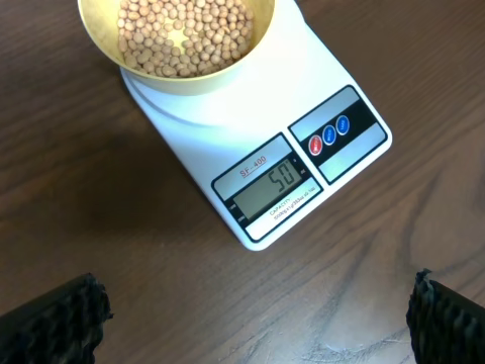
[request] fingertips to the scale at 273,138, forward component along the gripper's axis only, in inches? Tell me briefly.
[reply] 6.5 in.
[request] What left/right and up/down correction puts the pale yellow bowl at 104,16 dead ahead of the jaws, in inches? Tell me briefly.
[reply] About 3.9 in to the left and 3.0 in up.
[request] Distance between end-effector fingertips and the display at 282,178, in inches? Tell me briefly.
[reply] I estimate 6.1 in.
